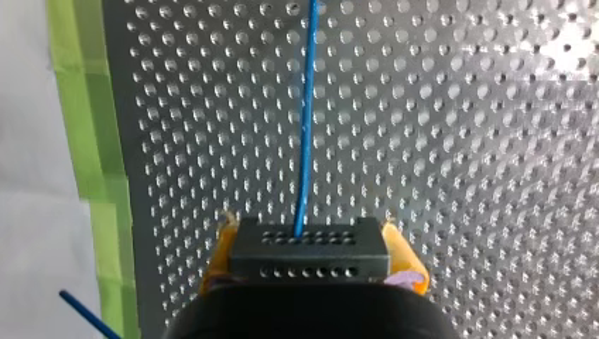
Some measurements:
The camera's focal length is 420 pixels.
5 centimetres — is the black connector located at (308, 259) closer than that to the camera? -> no
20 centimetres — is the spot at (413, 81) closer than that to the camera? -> no
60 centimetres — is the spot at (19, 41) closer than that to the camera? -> yes
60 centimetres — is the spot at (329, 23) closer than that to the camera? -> yes
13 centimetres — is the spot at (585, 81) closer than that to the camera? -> no
